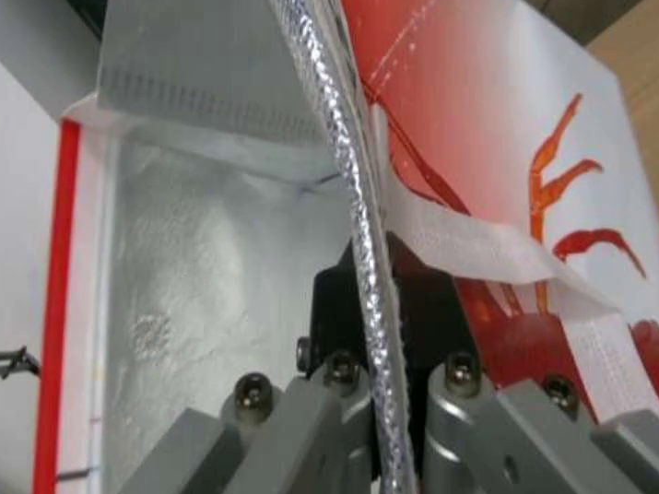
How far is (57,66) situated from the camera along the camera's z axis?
0.77 meters

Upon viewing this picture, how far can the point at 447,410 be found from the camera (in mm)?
90

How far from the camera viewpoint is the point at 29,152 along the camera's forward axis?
0.74 meters

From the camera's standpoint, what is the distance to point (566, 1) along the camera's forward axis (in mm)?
2151

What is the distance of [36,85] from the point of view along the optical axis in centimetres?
72.6

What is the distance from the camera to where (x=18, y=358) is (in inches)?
33.46

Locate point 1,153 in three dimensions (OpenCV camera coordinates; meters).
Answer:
(-0.554, -0.118, 0.752)

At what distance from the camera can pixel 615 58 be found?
566mm

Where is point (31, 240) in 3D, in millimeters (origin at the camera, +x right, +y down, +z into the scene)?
(-553, -9, 829)

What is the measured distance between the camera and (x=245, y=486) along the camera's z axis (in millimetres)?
68

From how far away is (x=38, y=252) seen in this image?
844 millimetres
